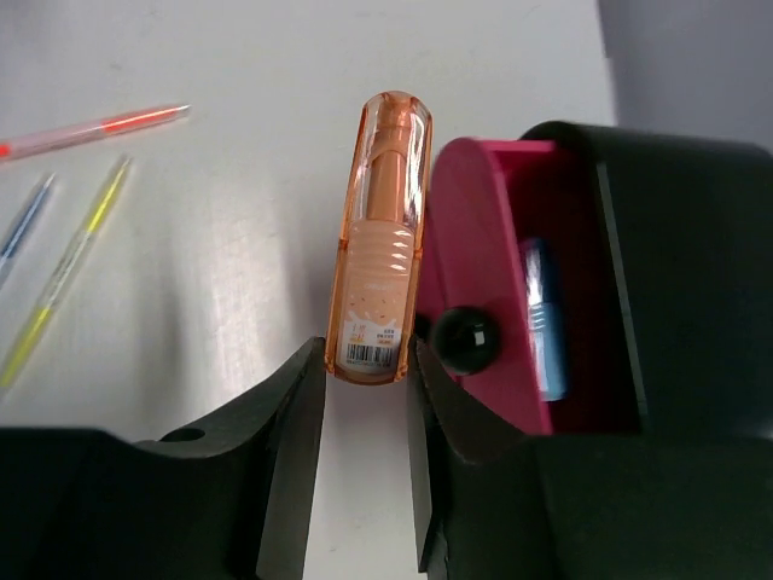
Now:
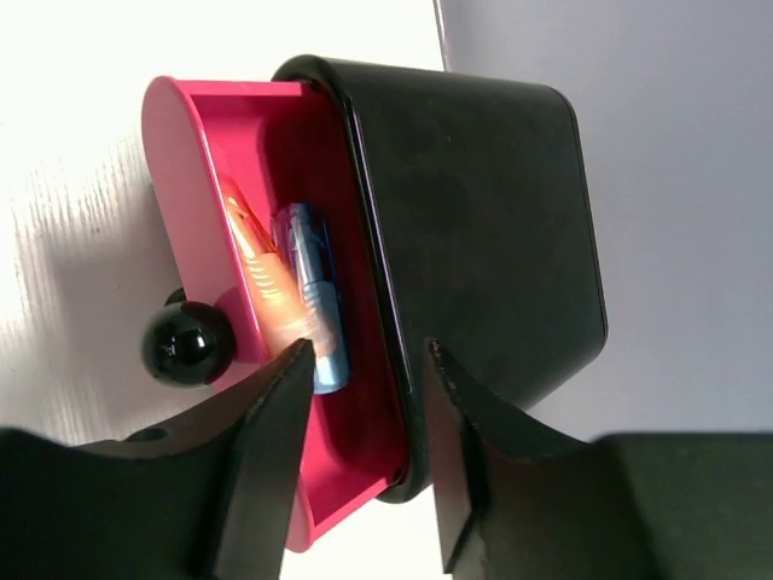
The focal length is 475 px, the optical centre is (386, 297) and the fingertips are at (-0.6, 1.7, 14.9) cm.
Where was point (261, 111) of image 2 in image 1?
[516, 164]
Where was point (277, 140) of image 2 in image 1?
[524, 187]
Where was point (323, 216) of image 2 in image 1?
[555, 248]
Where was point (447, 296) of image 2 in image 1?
[675, 323]
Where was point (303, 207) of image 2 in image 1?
[539, 240]
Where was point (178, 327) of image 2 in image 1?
[462, 324]
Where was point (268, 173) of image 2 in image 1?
[511, 212]
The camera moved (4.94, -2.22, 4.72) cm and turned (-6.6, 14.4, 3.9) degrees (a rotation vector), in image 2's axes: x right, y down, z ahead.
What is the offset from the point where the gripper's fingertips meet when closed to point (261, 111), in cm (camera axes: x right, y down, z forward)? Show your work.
Match in image 1: (516, 164)
Lens distortion: small
With the camera's turn undone = (516, 164) rotated by (6.6, -14.4, -3.9) degrees = (385, 104)
Shift in x = 385 - 261 = 124 px
Pixels from centre = 385 - 386 = -1 px
Depth = (focal length * move right - pixels from centre * move ahead) / shift = (475 * 4.94 - (-1) * 4.72) / 124 = (2346.5 - (-4.72)) / 124 = 2351.22 / 124 = 19.0 cm
Right of the camera = (x - centre x) * depth / focal length = (261 - 386) * 19.0 / 475 = -5.0 cm
Down from the camera = (y - centre y) * depth / focal length = (111 - 297) * 19.0 / 475 = -7.4 cm
Offset = (right, down, depth) - fingertips = (-5.0, -7.4, 19.0) - (-0.6, 1.7, 14.9) = (-4.4, -9.1, 4.1) cm
Between the fingers? no
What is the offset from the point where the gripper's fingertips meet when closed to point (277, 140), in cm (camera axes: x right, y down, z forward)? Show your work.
Match in image 1: (524, 187)
Lens distortion: small
With the camera's turn undone = (524, 187) rotated by (6.6, -14.4, -3.9) degrees = (394, 128)
Shift in x = 394 - 277 = 117 px
Pixels from centre = 394 - 386 = 8 px
Depth = (focal length * move right - pixels from centre * move ahead) / shift = (475 * 4.94 - 8 * 4.72) / 117 = (2346.5 - 37.76) / 117 = 2308.74 / 117 = 19.7 cm
Right of the camera = (x - centre x) * depth / focal length = (277 - 386) * 19.7 / 475 = -4.5 cm
Down from the camera = (y - centre y) * depth / focal length = (140 - 297) * 19.7 / 475 = -6.5 cm
Offset = (right, down, depth) - fingertips = (-4.5, -6.5, 19.7) - (-0.6, 1.7, 14.9) = (-3.9, -8.2, 4.8) cm
Between the fingers? no
